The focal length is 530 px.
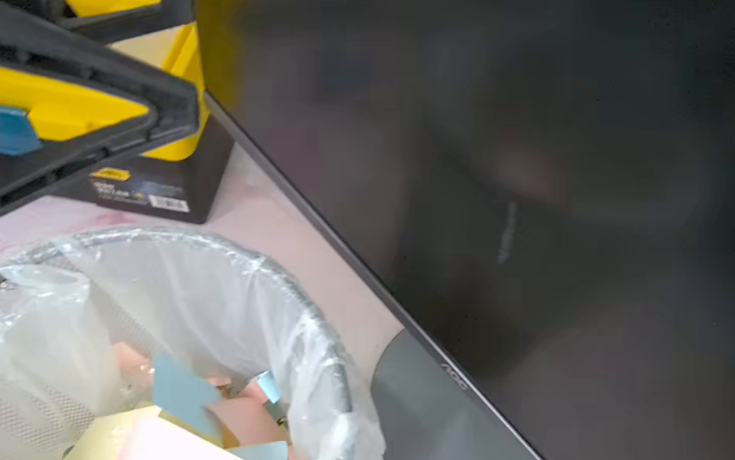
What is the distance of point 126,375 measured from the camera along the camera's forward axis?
1.243 ft

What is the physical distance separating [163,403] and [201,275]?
0.095 m

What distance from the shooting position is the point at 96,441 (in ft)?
1.186

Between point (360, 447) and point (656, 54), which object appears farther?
point (360, 447)

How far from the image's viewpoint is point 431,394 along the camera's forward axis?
53.8 cm

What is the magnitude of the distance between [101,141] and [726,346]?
0.231m

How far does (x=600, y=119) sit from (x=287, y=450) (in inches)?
11.25

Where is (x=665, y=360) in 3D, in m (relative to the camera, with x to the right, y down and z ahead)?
(0.127, 0.052, 0.215)

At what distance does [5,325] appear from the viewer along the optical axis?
0.286 meters

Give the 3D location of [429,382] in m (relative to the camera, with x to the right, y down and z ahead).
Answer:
(0.067, 0.150, 0.545)

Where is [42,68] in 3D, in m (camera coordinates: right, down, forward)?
(-0.090, -0.041, 0.154)

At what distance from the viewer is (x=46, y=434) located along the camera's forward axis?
0.361 metres

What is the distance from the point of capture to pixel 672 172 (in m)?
0.176

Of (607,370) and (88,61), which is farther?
(607,370)

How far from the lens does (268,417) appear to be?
0.421 meters

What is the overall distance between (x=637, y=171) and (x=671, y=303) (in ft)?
0.177

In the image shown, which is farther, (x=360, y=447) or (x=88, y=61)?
(x=360, y=447)

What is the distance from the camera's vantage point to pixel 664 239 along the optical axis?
0.625 ft

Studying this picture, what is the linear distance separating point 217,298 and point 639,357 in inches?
9.51

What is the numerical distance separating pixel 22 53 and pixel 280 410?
1.068 feet

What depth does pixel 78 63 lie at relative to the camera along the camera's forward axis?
160 millimetres
